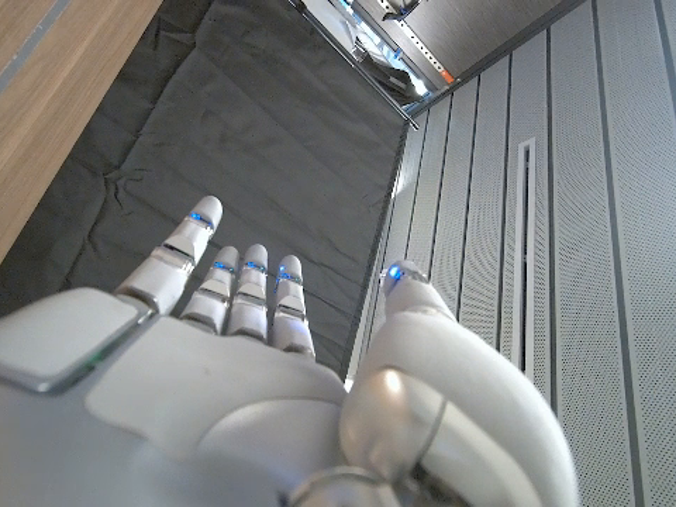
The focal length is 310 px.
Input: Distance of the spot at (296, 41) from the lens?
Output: around 948mm
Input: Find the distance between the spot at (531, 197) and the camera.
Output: around 1606mm
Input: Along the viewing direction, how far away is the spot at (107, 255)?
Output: around 588mm
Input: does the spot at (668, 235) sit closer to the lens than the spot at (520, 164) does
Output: yes
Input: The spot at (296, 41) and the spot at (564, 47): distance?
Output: around 1602mm
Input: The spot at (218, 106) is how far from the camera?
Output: around 783mm
